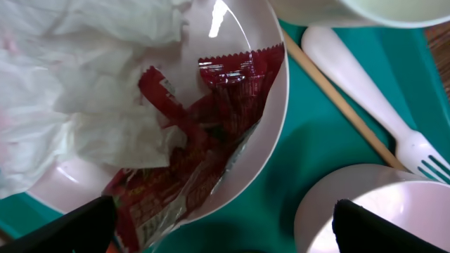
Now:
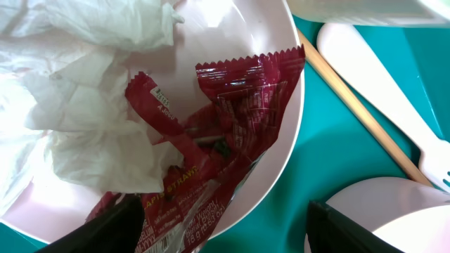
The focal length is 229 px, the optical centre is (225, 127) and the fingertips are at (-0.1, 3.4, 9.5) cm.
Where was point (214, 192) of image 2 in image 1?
[212, 166]
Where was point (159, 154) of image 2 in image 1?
[167, 135]
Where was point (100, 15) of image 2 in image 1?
[125, 17]
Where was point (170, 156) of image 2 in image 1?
[176, 137]
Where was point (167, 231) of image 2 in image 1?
[172, 200]
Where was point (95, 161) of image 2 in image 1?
[111, 142]
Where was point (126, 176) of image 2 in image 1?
[137, 154]
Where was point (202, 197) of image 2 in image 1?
[201, 166]
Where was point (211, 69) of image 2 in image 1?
[210, 63]
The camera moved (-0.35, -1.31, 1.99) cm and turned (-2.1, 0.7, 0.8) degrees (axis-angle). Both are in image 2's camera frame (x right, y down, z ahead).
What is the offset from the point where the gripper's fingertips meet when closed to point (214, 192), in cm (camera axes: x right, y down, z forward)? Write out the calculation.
Same point in image 1: (212, 166)
Lens distortion: small
With the camera's turn undone = (212, 166) rotated by (2.1, -0.7, -0.8) degrees = (210, 158)
Shift in y = 158 - 192 = -34 px
Pixels from centre = 158 - 127 = 31 px
Depth = (focal length * move down - pixels from centre * move ahead) / shift = (229 * (-1.31) - 31 * 1.99) / (-34) = (-299.99 - 61.69) / (-34) = -361.68 / (-34) = 10.6 cm
Right of the camera = (x - centre x) * depth / focal length = (214 - 225) * 10.6 / 229 = -0.5 cm
Down from the camera = (y - centre y) * depth / focal length = (192 - 127) * 10.6 / 229 = 3.0 cm
Offset = (right, down, depth) - fingertips = (-0.5, 3.0, 10.6) - (-0.1, 3.4, 9.5) = (-0.4, -0.4, 1.1) cm
Between the fingers? maybe
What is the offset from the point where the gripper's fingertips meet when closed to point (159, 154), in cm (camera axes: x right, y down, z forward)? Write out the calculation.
Same point in image 1: (167, 135)
Lens distortion: small
With the camera's turn undone = (167, 135) rotated by (2.1, -0.7, -0.8) degrees = (164, 127)
Shift in y = 127 - 154 = -27 px
Pixels from centre = 127 - 127 = 0 px
Depth = (focal length * move down - pixels from centre * move ahead) / shift = (229 * (-1.31) - 0 * 1.99) / (-27) = (-299.99 - 0) / (-27) = -299.99 / (-27) = 11.1 cm
Right of the camera = (x - centre x) * depth / focal length = (159 - 225) * 11.1 / 229 = -3.2 cm
Down from the camera = (y - centre y) * depth / focal length = (154 - 127) * 11.1 / 229 = 1.3 cm
Offset = (right, down, depth) - fingertips = (-3.2, 1.3, 11.1) - (-0.1, 3.4, 9.5) = (-3.1, -2.1, 1.6) cm
Between the fingers? no
